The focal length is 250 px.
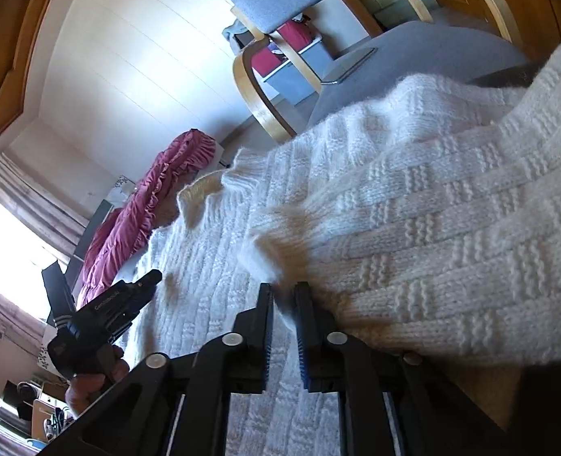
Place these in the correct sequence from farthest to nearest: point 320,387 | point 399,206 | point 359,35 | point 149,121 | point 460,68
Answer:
point 149,121, point 359,35, point 460,68, point 399,206, point 320,387

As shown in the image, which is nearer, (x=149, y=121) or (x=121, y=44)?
(x=121, y=44)

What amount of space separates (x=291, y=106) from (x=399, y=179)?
2037 mm

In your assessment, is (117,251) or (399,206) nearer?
(399,206)

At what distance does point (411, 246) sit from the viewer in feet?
0.314

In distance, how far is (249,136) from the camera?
2.157m

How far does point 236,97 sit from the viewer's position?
2.182 meters

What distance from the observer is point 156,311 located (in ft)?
0.794

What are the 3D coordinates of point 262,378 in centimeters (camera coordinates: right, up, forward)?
(-0.6, -4.6, 6.6)

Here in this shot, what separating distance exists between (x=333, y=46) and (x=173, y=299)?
226.1cm

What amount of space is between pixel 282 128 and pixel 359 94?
0.154m

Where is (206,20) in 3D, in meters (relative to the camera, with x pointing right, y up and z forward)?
(-0.646, 1.814, 1.549)

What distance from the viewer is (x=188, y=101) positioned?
2.225 meters

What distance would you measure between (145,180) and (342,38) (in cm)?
197.7

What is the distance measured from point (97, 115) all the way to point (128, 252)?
95.53 inches

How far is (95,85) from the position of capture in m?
1.942

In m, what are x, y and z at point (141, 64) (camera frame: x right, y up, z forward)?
(-1.422, 1.662, 1.839)

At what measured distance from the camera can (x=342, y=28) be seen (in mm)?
1547

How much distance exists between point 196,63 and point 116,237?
1769 millimetres

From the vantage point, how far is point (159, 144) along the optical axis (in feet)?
8.730

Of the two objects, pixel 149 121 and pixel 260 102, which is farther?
pixel 149 121

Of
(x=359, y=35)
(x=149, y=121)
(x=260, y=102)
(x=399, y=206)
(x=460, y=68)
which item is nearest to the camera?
(x=399, y=206)

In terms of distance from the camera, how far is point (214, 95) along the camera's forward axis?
2.169m
